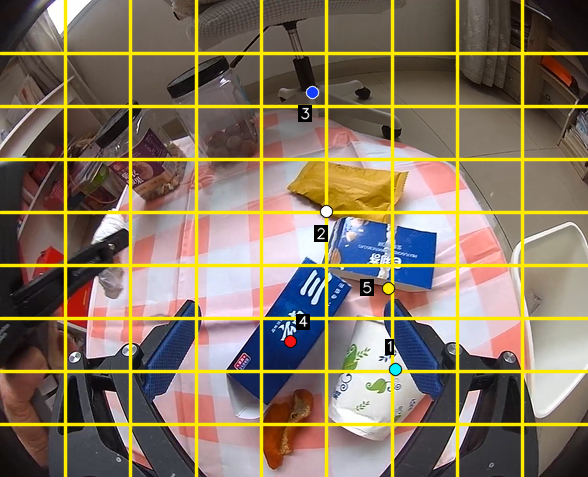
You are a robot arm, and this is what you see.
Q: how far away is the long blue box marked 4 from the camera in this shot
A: 138 millimetres
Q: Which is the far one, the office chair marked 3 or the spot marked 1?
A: the office chair marked 3
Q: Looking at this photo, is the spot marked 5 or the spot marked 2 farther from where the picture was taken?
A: the spot marked 2
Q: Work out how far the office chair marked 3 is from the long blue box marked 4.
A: 691 millimetres
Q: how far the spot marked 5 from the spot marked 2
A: 104 millimetres
